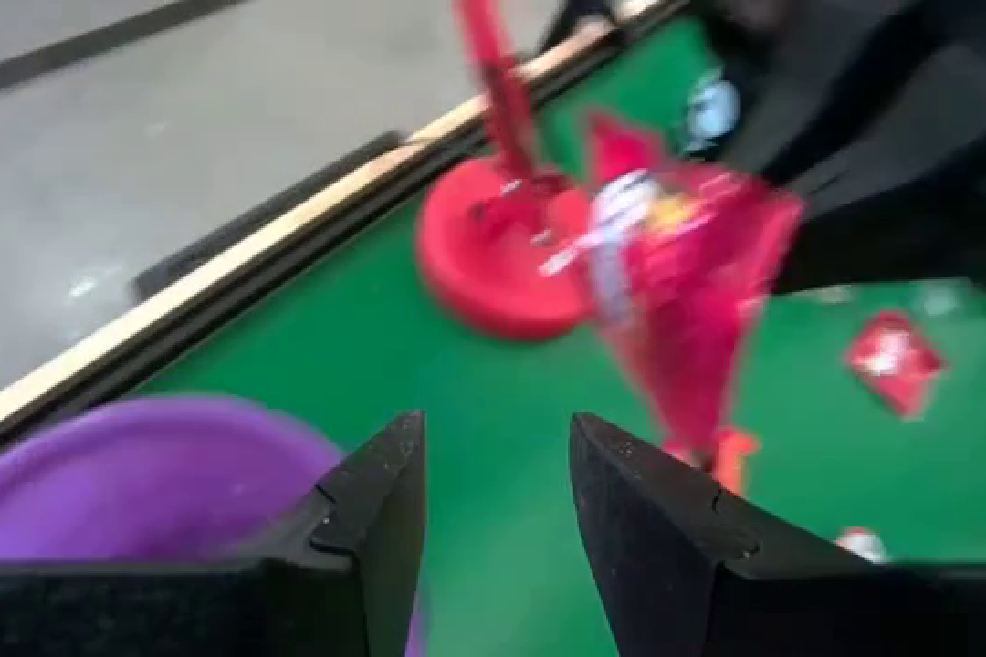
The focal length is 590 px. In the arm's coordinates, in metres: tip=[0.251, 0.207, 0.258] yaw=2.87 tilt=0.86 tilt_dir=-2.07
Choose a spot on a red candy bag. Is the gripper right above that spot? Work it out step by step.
Red candy bag: at (683, 291)
Going straight down, the gripper lands at: (351, 575)
Gap right in the image ≈ 0.041 m
Gap up in the image ≈ 0.033 m
Image right, in the arm's axes = (cos(yaw), sin(yaw)) = (cos(2.87), sin(2.87)) = (-0.963, 0.268)
Image up, in the arm's axes = (-sin(yaw), cos(yaw)) = (-0.268, -0.963)
Move = gap right · image right + gap up · image up = 0.041 · (-0.963, 0.268) + 0.033 · (-0.268, -0.963) = (-0.048, -0.021) m
Goal = tip + move = (0.251, 0.207) + (-0.048, -0.021) = (0.203, 0.186) m
Length of the move = √((-0.048)² + (-0.021)²) = 0.052 m
Lined up (within 0.02 m)? 0.052 ≥ 0.02, so no
